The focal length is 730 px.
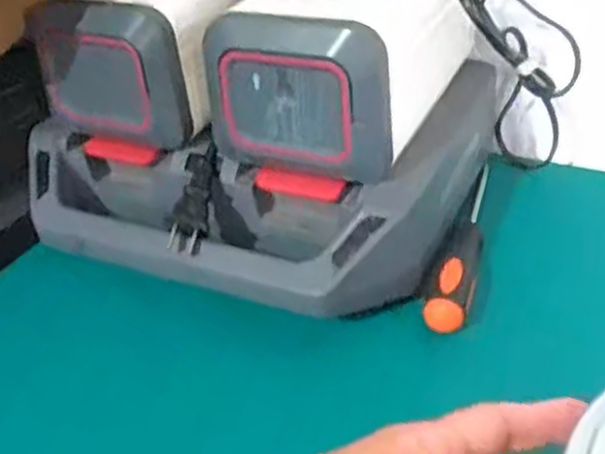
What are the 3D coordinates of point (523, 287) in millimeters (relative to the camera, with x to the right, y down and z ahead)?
(136, 37, 450)

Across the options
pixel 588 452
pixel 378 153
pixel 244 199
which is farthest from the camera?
pixel 244 199

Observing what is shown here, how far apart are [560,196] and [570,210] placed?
0.02 metres

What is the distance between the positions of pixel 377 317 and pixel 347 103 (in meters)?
0.13

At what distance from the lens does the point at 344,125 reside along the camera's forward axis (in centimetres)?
38.7

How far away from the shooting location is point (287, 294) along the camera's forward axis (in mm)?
407

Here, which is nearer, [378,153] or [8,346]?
[378,153]

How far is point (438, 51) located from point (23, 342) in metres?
0.34

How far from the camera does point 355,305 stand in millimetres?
413

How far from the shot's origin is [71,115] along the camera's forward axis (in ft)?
1.58

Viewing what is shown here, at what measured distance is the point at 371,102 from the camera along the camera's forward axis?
1.256 feet

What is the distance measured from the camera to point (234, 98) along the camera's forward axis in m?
0.41

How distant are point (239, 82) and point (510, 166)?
252 millimetres

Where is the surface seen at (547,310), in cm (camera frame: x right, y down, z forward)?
(14.7, 5.0, 44.1)

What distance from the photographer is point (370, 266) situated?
15.93 inches

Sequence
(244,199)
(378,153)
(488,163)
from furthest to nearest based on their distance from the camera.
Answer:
(488,163) > (244,199) > (378,153)

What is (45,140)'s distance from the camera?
50.2 centimetres

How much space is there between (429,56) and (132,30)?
0.631 ft

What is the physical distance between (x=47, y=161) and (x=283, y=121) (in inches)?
7.42

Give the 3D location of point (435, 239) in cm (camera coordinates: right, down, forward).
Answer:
(8.1, 0.8, 44.4)

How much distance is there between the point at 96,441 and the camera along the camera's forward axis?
1.652 ft

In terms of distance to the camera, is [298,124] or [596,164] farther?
[596,164]
